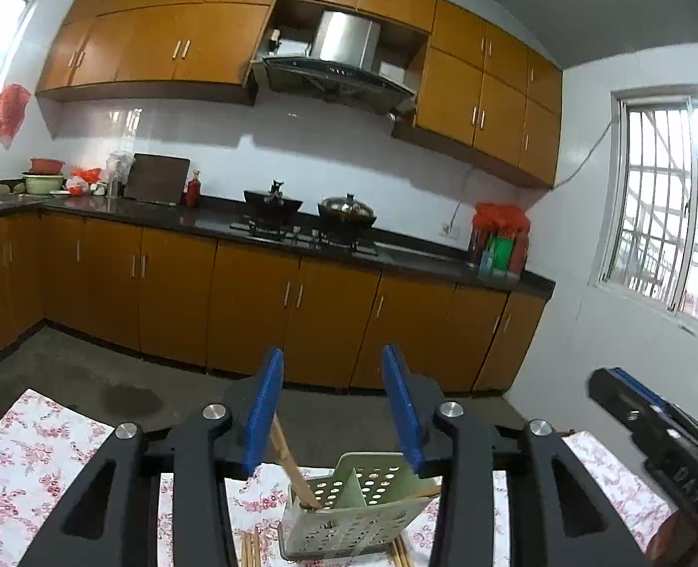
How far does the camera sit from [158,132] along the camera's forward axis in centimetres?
150.4

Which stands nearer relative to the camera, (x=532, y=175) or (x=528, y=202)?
(x=532, y=175)

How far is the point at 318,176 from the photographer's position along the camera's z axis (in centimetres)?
178.5

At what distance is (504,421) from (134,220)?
2.320 m

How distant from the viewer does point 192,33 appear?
1.052m

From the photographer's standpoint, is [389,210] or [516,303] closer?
[516,303]

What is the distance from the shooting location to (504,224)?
1826 millimetres

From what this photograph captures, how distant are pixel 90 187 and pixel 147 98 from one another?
70.3 centimetres

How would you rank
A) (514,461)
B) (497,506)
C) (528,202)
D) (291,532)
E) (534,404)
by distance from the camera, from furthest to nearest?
(528,202), (534,404), (497,506), (291,532), (514,461)

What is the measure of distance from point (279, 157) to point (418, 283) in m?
1.100

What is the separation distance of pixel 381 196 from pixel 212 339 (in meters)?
1.317

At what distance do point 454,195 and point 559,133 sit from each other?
0.975 m

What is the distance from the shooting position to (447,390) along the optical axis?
5.651ft

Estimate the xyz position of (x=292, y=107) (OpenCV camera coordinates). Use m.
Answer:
(-0.335, -1.079, 1.633)

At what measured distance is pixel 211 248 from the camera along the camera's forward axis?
48.93 inches

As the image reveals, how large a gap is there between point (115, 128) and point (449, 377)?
2.712 m

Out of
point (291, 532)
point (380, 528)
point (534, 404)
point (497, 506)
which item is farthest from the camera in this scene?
point (534, 404)

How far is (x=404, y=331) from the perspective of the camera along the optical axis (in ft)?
5.040

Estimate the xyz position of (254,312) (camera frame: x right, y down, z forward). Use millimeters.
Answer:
(-436, 134, 1362)

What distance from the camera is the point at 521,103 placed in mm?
1485

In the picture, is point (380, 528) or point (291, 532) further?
point (380, 528)

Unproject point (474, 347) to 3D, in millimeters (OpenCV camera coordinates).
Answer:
(736, 374, 1657)

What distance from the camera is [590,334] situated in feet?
4.284
